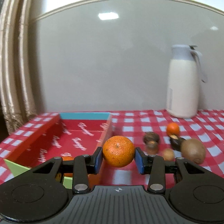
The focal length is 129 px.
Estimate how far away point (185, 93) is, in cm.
39.7
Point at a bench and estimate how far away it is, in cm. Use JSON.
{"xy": [222, 165], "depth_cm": 19.4}
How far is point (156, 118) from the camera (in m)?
0.438
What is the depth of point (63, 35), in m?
0.480
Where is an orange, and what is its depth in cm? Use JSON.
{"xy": [118, 151], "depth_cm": 13.1}
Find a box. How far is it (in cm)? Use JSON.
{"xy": [84, 118], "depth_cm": 36.7}
